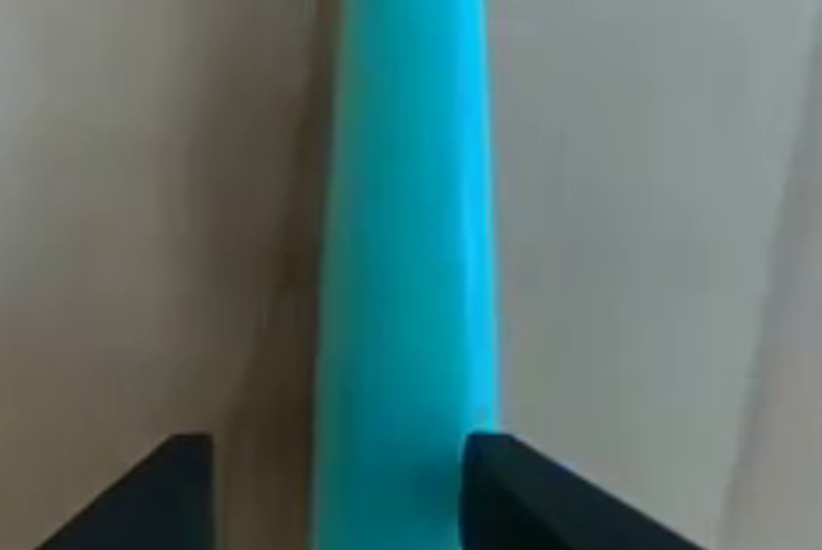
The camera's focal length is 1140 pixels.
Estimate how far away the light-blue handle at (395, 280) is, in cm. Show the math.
Physical size ≈ 1.7 cm
Endpoints: (324, 281), (492, 279)
Size in pixels = √((492 − 324)² + (281 − 279)²) = 168 px
Distance = focal length × physical size ÷ size in pixels = 1140 × 1.7 ÷ 168 = 11.5 cm
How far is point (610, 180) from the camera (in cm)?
12.9
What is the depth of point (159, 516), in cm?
8.5
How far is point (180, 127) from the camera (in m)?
0.123
